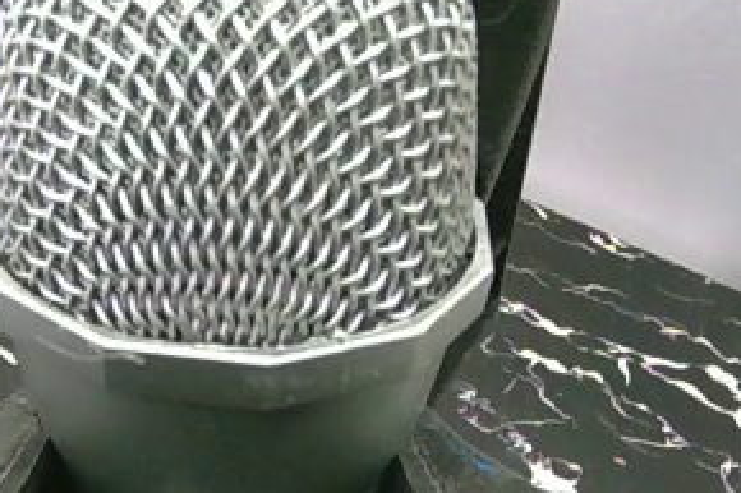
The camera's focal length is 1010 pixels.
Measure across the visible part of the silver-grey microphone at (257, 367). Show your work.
Actual size ≈ 3.7 cm
Edges: (21, 367), (438, 367)
Size in the image = 438 - 21 = 417 px
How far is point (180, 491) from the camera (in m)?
0.090
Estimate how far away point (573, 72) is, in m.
0.706
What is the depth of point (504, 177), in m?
0.192
